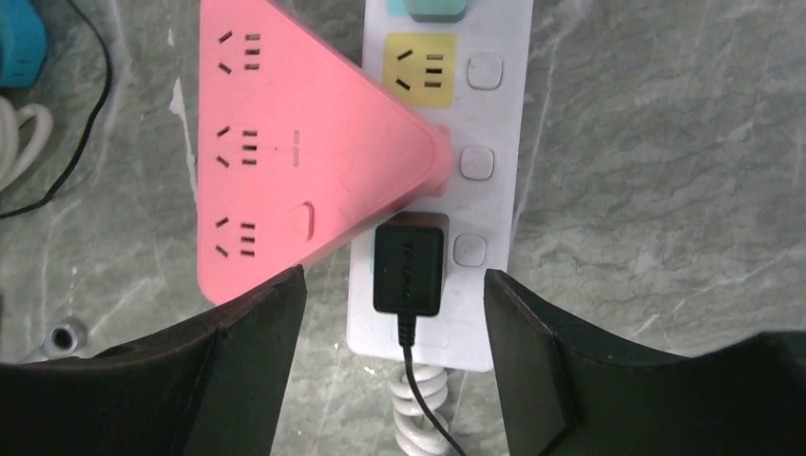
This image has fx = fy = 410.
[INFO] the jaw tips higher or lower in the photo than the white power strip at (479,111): Lower.
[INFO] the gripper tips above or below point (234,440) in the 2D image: Above.
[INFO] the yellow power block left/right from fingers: Right 0.009 meters.
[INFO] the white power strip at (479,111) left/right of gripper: Right.
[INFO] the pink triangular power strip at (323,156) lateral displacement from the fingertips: Left 0.032 meters.
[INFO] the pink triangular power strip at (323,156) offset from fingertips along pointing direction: 0.054 meters.
